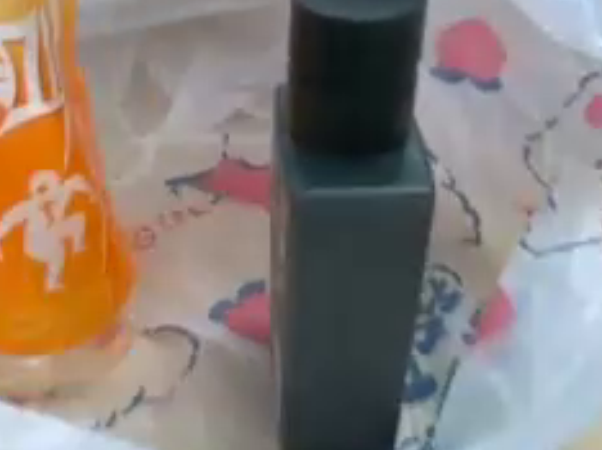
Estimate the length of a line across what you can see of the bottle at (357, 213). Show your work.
Physical size ≈ 3.9 cm
Edges: (274, 211), (433, 215)
Size in pixels = √((433 − 274)² + (215 − 211)²) = 159 px
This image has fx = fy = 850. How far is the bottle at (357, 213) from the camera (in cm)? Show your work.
Distance = focal length × physical size / size in pixels = 850 × 3.9 / 159 = 20.8 cm
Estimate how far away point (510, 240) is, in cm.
30.2
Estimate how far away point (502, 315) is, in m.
0.26
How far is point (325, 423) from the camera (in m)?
0.25
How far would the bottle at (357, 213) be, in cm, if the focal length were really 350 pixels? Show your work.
Distance = focal length × physical size / size in pixels = 350 × 3.9 / 159 = 8.6 cm
